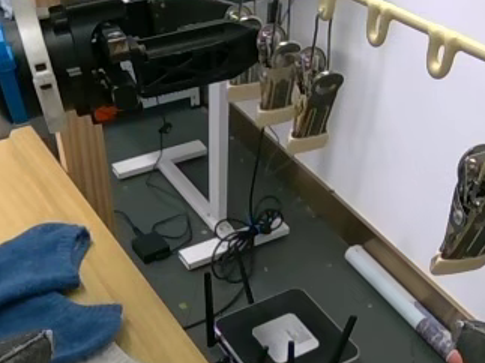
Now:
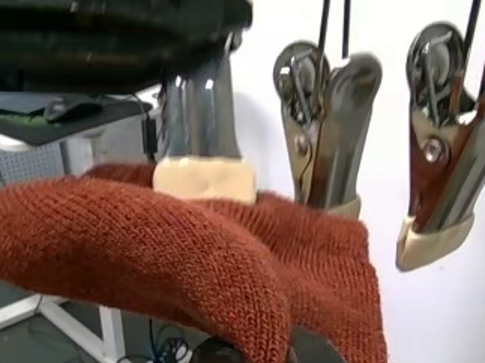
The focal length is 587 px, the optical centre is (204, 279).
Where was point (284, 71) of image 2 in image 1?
[295, 71]
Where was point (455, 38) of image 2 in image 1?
moved
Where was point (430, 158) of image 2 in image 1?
moved
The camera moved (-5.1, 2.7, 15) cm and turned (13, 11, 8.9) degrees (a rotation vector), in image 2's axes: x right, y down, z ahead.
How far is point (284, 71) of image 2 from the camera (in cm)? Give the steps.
Match in image 1: (295, 71)
Lens distortion: small
With the camera's turn undone = (295, 71) rotated by (-13, -11, -8.9) degrees = (159, 210)
Shift in y = 210 − 71 = 139 px
Pixels from centre = 210 − 279 = -69 px
Depth = (focal length × move down − pixels from centre × move ahead) / shift = (587 × 2.7 − (-69) × 15) / 139 = (1584.9 − (-1035)) / 139 = 2619.9 / 139 = 18.8 cm
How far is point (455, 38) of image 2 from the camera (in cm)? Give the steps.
Match in image 1: it moved, so can't triangulate
Depth by eye ≈ 16.0 cm
